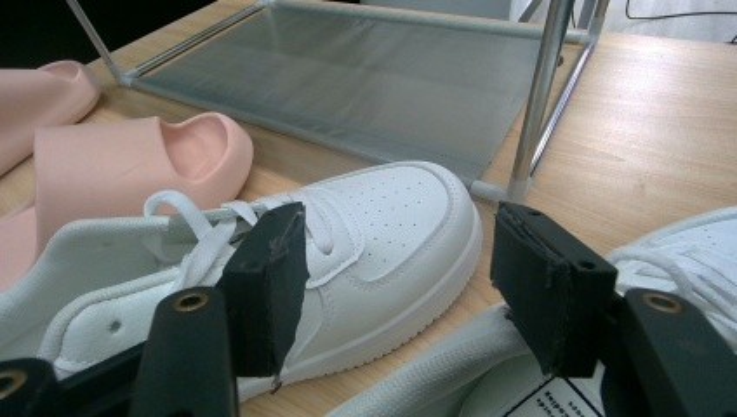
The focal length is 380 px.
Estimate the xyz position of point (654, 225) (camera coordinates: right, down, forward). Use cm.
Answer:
(18.0, 1.1, 23.5)

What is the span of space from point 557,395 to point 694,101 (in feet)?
1.047

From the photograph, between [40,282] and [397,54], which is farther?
[397,54]

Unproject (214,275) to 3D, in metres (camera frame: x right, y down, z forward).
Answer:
(-0.055, 0.024, 0.135)

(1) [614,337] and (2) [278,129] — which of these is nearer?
(1) [614,337]

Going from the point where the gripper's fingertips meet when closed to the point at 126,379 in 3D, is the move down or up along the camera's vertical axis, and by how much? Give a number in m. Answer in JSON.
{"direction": "down", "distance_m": 0.023}

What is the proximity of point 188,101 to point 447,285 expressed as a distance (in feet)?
1.148

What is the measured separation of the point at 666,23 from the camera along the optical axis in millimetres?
1671

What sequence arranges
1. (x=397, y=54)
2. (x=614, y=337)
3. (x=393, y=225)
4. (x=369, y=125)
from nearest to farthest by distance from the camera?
(x=614, y=337)
(x=393, y=225)
(x=369, y=125)
(x=397, y=54)

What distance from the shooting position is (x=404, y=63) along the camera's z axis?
0.406m

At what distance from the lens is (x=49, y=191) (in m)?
0.217

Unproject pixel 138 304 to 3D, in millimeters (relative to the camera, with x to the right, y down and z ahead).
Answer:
(-75, 32, 123)

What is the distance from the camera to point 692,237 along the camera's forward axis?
0.522ft

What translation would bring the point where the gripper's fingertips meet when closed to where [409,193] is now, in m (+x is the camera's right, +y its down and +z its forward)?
(0.013, -0.014, 0.085)

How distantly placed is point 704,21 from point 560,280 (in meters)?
2.276

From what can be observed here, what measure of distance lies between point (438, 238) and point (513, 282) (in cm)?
9.7

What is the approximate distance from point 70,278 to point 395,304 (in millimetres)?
143

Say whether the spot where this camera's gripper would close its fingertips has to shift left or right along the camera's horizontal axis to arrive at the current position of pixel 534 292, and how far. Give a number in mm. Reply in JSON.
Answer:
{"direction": "right", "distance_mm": 27}

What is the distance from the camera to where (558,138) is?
300 millimetres

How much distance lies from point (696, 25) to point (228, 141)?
216.4 cm

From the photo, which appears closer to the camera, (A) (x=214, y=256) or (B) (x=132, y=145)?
(A) (x=214, y=256)

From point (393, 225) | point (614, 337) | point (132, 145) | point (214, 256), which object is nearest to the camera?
point (614, 337)

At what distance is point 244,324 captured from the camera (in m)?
0.072

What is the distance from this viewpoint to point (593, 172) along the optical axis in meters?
0.271

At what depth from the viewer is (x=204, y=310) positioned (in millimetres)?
64

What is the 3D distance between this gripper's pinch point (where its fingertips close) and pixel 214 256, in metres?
0.072

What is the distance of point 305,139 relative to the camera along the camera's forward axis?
33.7 centimetres
